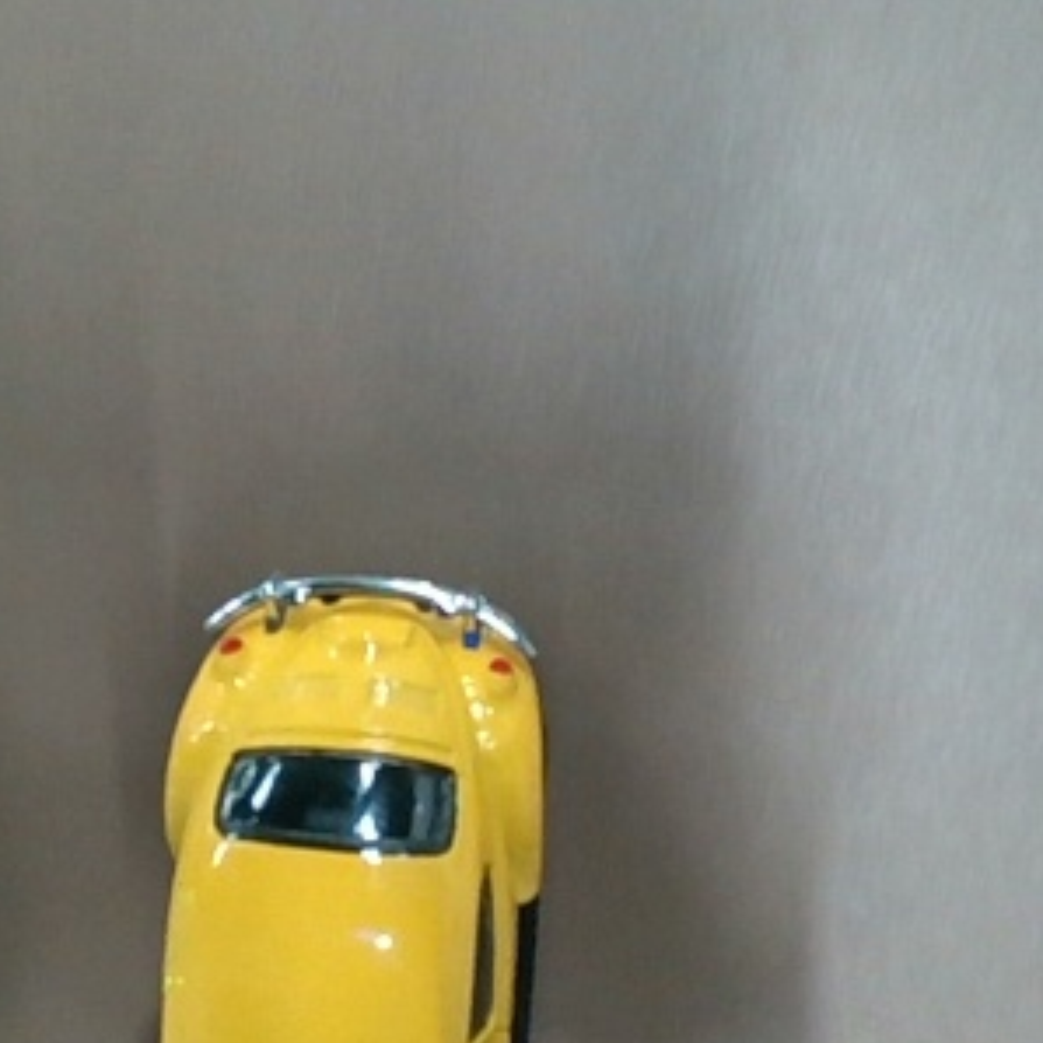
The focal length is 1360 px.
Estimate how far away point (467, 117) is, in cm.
16.3
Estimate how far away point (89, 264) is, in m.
0.172
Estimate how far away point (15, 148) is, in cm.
17.2
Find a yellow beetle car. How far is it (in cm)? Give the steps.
Pixel: (355, 785)
Edge pixels: (161, 995), (521, 1008)
Size in pixels = √((521 − 161)² + (1008 − 995)²) = 360 px
True size ≈ 4.1 cm
Depth = focal length × true size ÷ size in pixels = 1360 × 4.1 ÷ 360 = 15.5 cm
